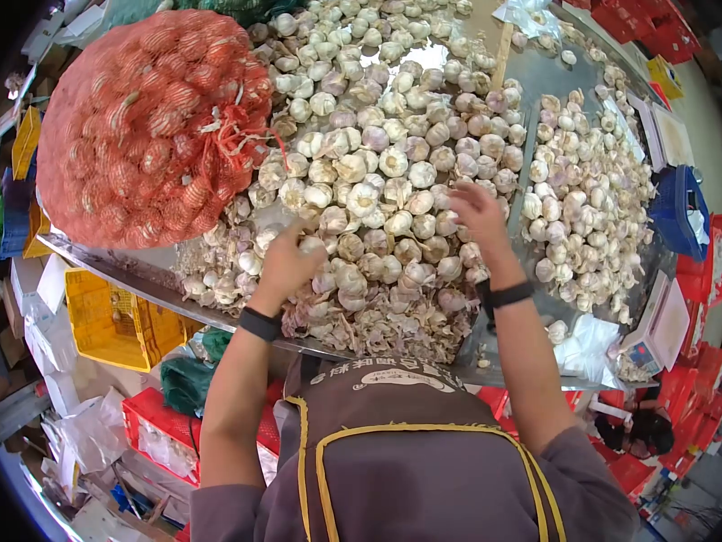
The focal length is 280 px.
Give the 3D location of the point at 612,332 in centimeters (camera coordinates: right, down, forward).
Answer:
(77.7, 19.2, 57.9)

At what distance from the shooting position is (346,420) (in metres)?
0.22

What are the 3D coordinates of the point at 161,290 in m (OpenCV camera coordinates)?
(-0.458, 0.042, 0.512)

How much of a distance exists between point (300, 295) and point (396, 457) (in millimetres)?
369

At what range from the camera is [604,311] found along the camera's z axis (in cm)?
61.8

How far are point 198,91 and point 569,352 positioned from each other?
961mm

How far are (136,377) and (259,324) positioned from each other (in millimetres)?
2084

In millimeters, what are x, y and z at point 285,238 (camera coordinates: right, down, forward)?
(-111, -48, 397)

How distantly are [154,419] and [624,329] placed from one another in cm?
266.8

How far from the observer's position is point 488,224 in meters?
0.36

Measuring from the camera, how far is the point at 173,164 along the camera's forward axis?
30.7cm

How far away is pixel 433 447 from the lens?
0.19 meters

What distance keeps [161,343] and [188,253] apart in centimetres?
65.7

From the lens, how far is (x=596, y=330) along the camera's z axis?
568 mm

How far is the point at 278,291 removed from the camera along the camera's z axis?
1.186 feet

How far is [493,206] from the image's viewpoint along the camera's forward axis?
374 millimetres

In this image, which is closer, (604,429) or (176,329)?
(176,329)

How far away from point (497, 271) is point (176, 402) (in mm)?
1898

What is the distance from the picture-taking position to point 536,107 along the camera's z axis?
0.51m
